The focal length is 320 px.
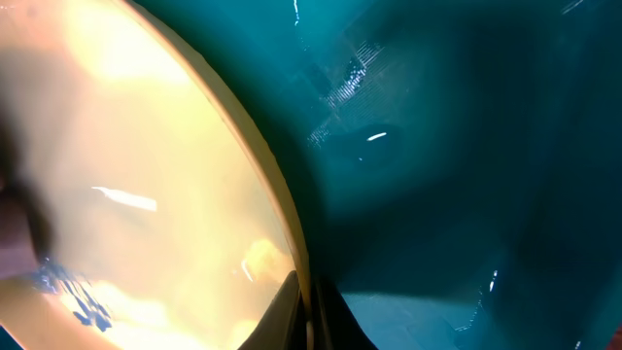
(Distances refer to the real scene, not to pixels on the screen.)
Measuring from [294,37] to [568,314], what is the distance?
9.1cm

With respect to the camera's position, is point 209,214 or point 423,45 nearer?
point 423,45

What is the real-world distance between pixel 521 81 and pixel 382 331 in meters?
0.078

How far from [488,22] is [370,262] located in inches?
2.52

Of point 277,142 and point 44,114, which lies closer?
point 277,142

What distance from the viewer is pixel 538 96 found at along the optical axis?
2.45 inches

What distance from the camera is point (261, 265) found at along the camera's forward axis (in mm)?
98

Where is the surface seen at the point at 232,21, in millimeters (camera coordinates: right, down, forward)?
(-19, -38, 78)

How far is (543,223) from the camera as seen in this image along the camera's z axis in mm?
69

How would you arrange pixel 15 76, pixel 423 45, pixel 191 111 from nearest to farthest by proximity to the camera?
pixel 423 45
pixel 191 111
pixel 15 76

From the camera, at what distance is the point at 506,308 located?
79mm

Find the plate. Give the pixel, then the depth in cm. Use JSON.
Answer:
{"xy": [146, 146], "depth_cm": 9.8}

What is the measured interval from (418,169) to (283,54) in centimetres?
4.3

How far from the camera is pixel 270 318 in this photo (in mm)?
65

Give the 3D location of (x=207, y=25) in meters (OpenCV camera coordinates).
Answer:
(-0.026, -0.038, 0.080)

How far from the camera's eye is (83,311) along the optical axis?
154 millimetres

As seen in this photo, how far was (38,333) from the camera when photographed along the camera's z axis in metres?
0.158

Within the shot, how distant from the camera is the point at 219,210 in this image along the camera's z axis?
3.79 inches
